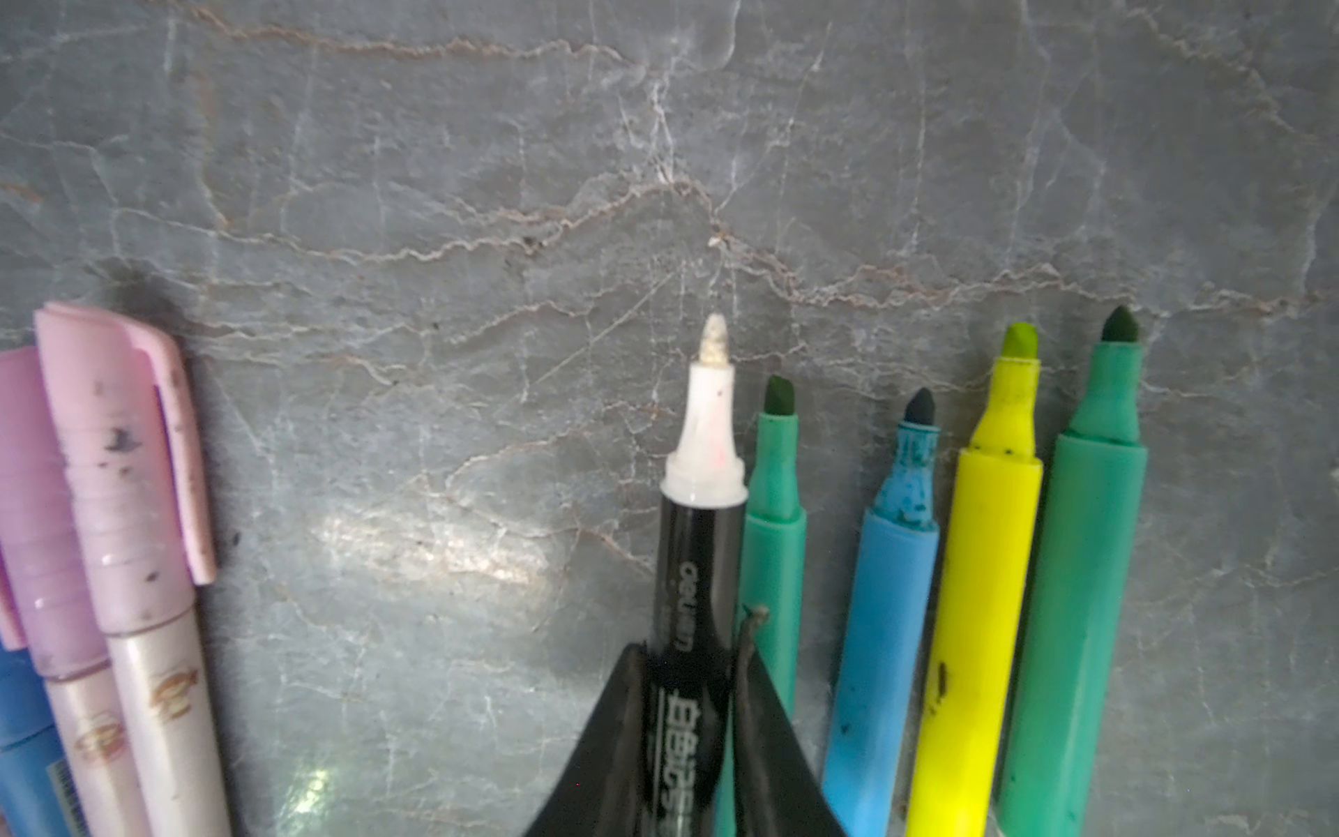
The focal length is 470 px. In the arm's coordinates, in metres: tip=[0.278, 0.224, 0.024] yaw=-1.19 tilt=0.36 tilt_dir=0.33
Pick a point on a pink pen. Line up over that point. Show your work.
Pink pen: at (164, 518)
Where the gripper would land: (681, 672)
Offset right in the image ~ -0.099 m
Offset up in the image ~ 0.030 m
Image right, in the arm's axes = (cos(yaw), sin(yaw)) = (cos(-1.19), sin(-1.19)) = (0.372, -0.928)
Image up, in the arm's axes = (-sin(yaw), cos(yaw)) = (0.928, 0.372)
Move = offset right * image right + offset up * image up = -0.099 * (0.372, -0.928) + 0.030 * (0.928, 0.372) = (-0.009, 0.103) m
Goal = tip + move = (0.278, 0.224) + (-0.009, 0.103) = (0.269, 0.327) m
Distance to move = sqrt((-0.009)**2 + 0.103**2) = 0.103 m
Lined up already (within 0.02 m)? 0.103 >= 0.02, so no
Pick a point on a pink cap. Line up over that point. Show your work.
Pink cap: at (123, 411)
Where the gripper would land: (681, 672)
Offset right in the image ~ -0.101 m
Offset up in the image ~ 0.049 m
Image right, in the arm's axes = (cos(yaw), sin(yaw)) = (cos(-1.19), sin(-1.19)) = (0.372, -0.928)
Image up, in the arm's axes = (-sin(yaw), cos(yaw)) = (0.928, 0.372)
Move = offset right * image right + offset up * image up = -0.101 * (0.372, -0.928) + 0.049 * (0.928, 0.372) = (0.008, 0.112) m
Goal = tip + move = (0.278, 0.224) + (0.008, 0.112) = (0.286, 0.336) m
Distance to move = sqrt(0.008**2 + 0.112**2) = 0.112 m
Lined up already (within 0.02 m)? 0.112 >= 0.02, so no
